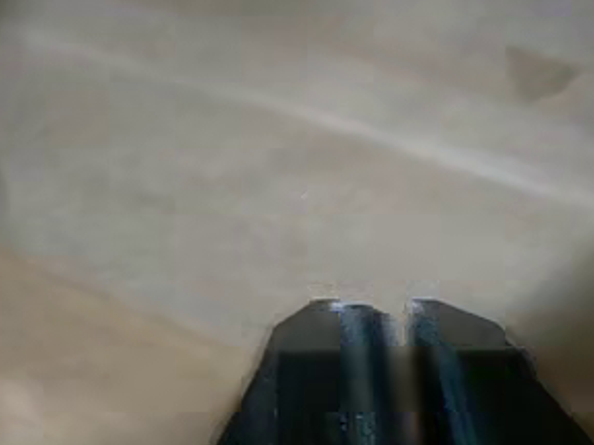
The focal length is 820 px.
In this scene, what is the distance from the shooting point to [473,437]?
0.216ft

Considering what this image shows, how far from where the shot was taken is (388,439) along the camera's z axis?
0.07 m

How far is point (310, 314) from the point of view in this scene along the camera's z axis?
8.1cm

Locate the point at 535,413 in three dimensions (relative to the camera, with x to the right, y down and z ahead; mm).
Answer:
(21, 17, 70)

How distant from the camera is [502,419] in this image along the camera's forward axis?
68 mm

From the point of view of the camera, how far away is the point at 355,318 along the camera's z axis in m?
0.08

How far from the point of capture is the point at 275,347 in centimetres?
7.6

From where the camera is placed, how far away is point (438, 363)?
75mm

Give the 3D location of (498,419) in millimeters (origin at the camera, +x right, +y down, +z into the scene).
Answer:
(17, 17, 68)

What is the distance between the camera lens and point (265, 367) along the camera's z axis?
7.3 centimetres

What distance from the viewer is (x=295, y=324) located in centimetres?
8.0
